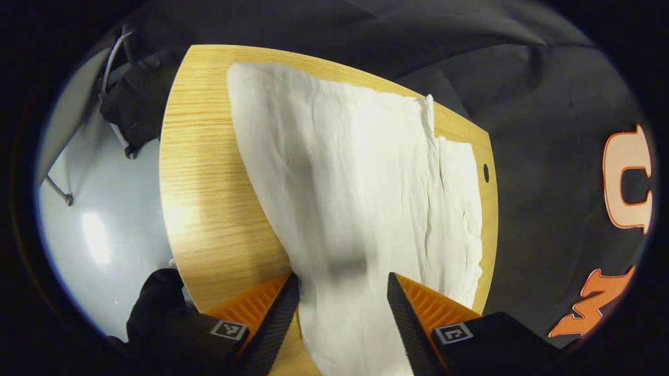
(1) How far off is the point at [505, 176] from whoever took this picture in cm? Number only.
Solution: 48.9
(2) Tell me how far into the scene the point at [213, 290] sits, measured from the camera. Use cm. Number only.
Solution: 13.9
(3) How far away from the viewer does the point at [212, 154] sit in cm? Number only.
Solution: 15.4
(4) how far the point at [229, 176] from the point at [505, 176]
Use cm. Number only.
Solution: 71.4
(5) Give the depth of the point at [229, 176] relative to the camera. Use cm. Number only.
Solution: 16.1
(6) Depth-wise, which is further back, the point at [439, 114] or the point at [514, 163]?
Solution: point at [514, 163]
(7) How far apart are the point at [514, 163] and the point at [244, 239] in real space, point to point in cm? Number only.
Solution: 71.4
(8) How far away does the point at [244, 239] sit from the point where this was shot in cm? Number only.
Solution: 16.4
